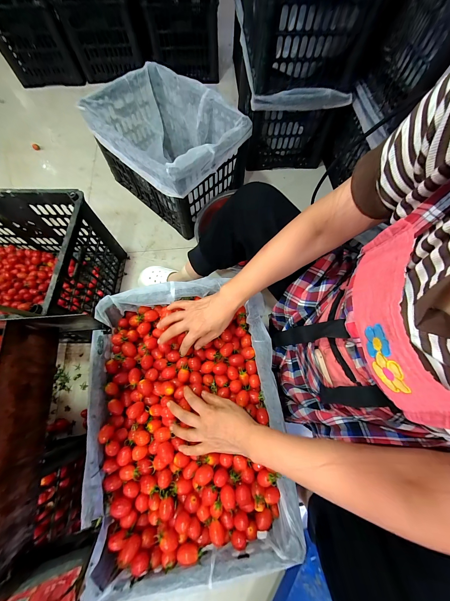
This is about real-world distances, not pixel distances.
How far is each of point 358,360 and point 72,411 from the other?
749 mm

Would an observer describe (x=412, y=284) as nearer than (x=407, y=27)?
Yes

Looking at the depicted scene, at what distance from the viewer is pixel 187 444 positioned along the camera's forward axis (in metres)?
0.383

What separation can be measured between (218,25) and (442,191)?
1603 millimetres

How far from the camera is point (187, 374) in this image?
446mm

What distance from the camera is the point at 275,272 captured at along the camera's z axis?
378 millimetres

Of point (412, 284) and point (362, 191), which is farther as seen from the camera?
point (362, 191)

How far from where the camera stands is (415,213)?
21.6 centimetres

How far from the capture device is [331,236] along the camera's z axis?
0.337 meters

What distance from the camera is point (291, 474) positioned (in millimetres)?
299

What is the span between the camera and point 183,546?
0.355 meters

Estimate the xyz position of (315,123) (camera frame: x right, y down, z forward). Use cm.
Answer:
(34.7, -67.3, 84.3)

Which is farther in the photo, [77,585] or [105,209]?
[105,209]

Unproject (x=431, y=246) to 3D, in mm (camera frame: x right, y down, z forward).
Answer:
(190, -50, 203)

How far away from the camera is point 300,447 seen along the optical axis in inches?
11.89

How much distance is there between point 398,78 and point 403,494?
3.237 feet

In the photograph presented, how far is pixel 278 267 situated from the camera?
1.228 feet

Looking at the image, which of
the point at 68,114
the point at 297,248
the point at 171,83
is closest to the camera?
the point at 297,248

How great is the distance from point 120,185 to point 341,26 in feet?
2.836

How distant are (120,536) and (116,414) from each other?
0.179 m

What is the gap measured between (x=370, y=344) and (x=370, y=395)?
12.3cm

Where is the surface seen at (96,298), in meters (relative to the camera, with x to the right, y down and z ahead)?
(-0.376, -0.004, 0.650)

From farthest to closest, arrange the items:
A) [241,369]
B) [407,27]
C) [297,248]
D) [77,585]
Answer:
[407,27], [241,369], [297,248], [77,585]
